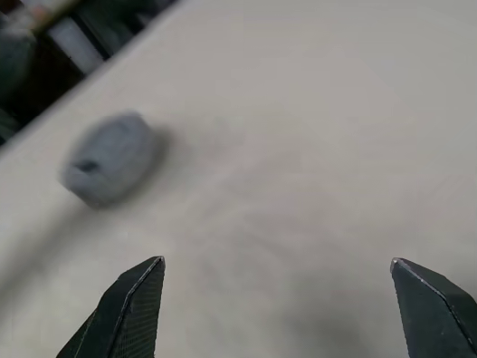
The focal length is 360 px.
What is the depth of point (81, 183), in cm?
29.8
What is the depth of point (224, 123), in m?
0.289
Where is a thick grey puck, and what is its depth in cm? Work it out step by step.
Pixel: (110, 159)
Edge pixels: (75, 193), (148, 125)
Size in pixels = √((148 - 75)² + (193 - 125)²) = 100 px
Real size ≈ 8.5 cm
Distance from the camera = focal length · real size / size in pixels = 360 · 8.5 / 100 = 30.6 cm
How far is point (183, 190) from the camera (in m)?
0.259
